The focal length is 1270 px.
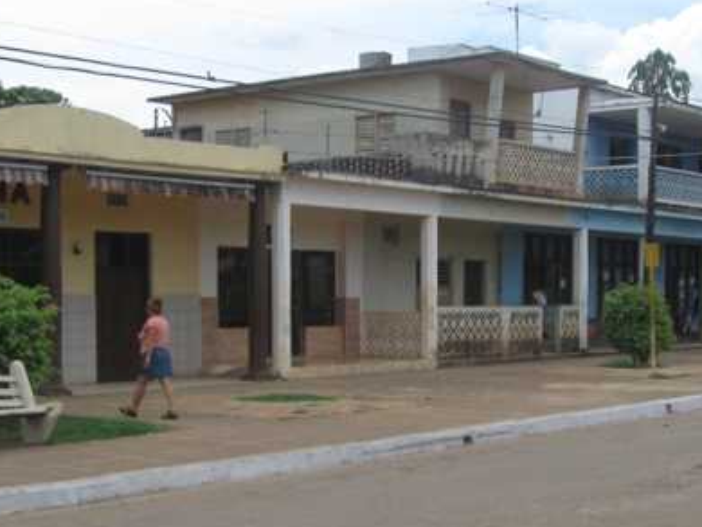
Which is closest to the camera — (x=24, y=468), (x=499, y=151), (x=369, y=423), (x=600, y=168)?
(x=24, y=468)

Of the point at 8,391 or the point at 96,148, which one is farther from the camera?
the point at 96,148

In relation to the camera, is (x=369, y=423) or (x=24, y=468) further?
(x=369, y=423)

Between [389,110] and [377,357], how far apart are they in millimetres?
6438

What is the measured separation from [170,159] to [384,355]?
26.2 feet

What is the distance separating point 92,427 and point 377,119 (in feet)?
54.1

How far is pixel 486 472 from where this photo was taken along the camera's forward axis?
1242 centimetres

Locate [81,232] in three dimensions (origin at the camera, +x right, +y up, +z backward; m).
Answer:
(-4.63, 0.52, -22.04)

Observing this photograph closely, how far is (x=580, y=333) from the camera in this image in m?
31.5

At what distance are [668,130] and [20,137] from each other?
24622 millimetres

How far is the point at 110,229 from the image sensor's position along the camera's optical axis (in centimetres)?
2251

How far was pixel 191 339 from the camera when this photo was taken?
934 inches

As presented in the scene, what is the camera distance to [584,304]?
3153 cm

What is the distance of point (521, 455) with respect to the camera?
542 inches

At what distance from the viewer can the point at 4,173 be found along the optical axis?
18425 mm

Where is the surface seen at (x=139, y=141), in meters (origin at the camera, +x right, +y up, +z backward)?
(-3.37, 1.95, -20.43)

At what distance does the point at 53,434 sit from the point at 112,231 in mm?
8437

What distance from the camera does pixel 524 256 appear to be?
32.6 meters

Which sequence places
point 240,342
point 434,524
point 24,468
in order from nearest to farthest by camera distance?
point 434,524 < point 24,468 < point 240,342

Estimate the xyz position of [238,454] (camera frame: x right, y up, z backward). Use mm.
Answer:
(-1163, -1976, -13130)

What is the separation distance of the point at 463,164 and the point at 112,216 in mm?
8981

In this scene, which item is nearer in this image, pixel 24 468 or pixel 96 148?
pixel 24 468

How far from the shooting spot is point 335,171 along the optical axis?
2602 centimetres
